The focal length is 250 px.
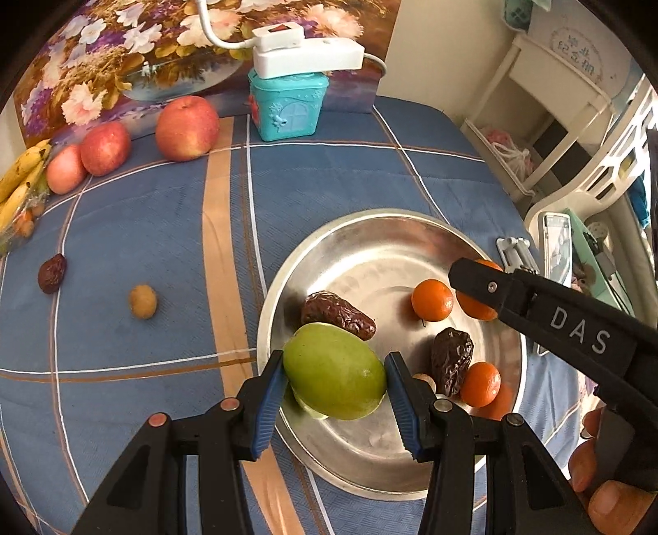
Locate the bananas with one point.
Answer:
[22, 189]

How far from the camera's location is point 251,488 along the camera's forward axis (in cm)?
13.6

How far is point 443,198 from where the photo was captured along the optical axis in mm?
276

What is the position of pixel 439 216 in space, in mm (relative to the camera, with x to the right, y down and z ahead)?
(121, -82, 260)

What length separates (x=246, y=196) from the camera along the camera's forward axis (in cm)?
21.4

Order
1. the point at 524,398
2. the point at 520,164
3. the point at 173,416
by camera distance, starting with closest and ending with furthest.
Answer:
the point at 173,416 → the point at 524,398 → the point at 520,164

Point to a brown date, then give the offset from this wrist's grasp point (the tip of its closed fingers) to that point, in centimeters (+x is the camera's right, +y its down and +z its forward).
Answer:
(337, 314), offset (0.4, -1.8, 3.9)

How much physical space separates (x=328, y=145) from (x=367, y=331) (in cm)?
22.5

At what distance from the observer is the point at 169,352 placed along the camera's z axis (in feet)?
0.526

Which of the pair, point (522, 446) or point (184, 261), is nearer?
point (522, 446)

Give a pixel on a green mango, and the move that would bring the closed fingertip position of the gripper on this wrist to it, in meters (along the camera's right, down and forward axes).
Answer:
(334, 371), offset (0.001, -0.004, -0.039)

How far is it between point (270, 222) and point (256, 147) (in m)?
0.116

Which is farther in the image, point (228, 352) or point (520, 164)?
point (520, 164)

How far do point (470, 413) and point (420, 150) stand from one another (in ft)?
1.108

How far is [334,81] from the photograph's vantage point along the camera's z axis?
0.265m

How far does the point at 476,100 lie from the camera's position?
36.0 centimetres

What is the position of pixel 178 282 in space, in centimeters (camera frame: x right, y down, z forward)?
(-12.6, -0.5, 17.9)

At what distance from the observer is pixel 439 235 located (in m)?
0.218

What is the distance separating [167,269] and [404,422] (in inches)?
7.99

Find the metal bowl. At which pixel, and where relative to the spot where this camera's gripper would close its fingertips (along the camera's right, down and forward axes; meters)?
(370, 243), offset (0.033, -0.074, 0.082)

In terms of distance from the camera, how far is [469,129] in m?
0.406
